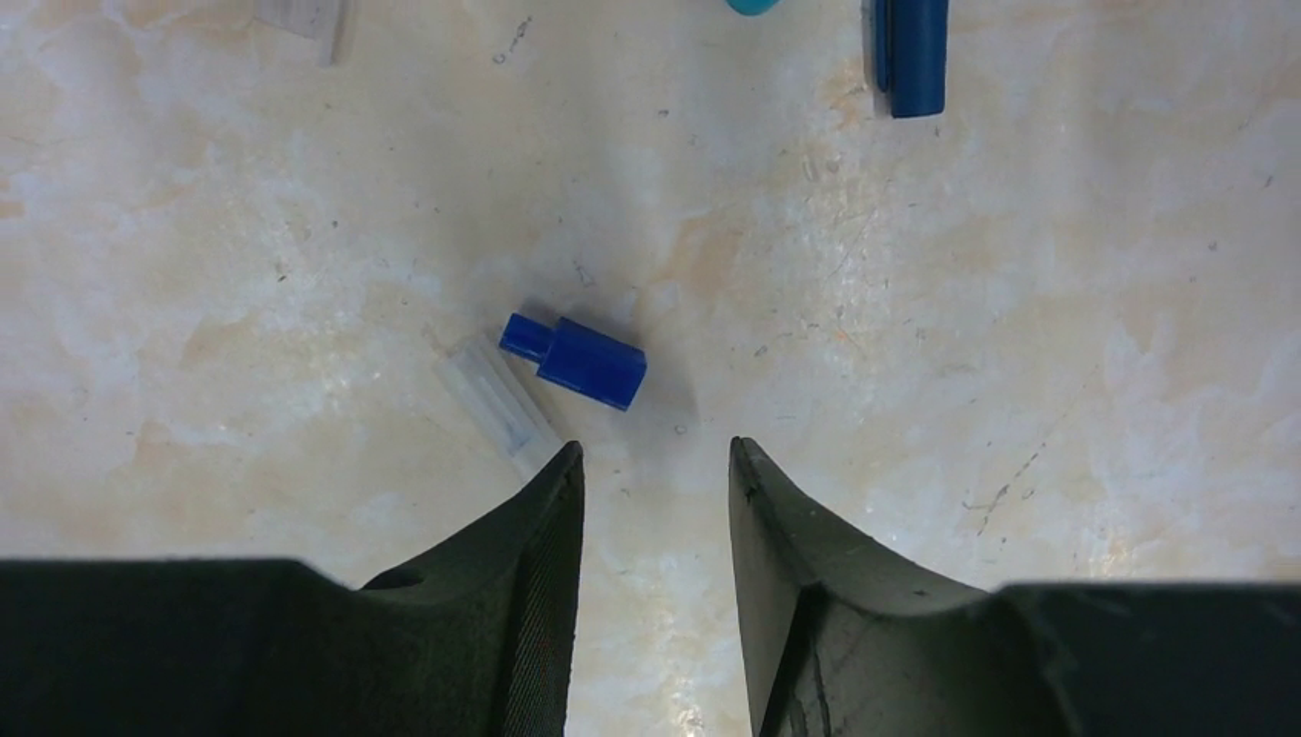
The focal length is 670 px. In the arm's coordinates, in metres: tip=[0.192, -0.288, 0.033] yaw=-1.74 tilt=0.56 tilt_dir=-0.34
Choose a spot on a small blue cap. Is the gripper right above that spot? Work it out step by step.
Small blue cap: pixel (594, 364)
Going straight down, the gripper lands at: (652, 417)
Error right in the image ≈ -0.014 m
Error up in the image ≈ 0.019 m
Image right, in the arm's axes = (cos(yaw), sin(yaw)) = (cos(-1.74), sin(-1.74)) = (-0.168, -0.986)
Image up, in the arm's axes = (-sin(yaw), cos(yaw)) = (0.986, -0.168)
Move = error right × image right + error up × image up = -0.014 × (-0.168, -0.986) + 0.019 × (0.986, -0.168) = (0.021, 0.011) m
New position = tip + move = (0.192, -0.288) + (0.021, 0.011) = (0.213, -0.277) m
Distance to move = √(0.021² + 0.011²) = 0.024 m
Lined up (within 0.02 m)? 0.024 ≥ 0.02, so no
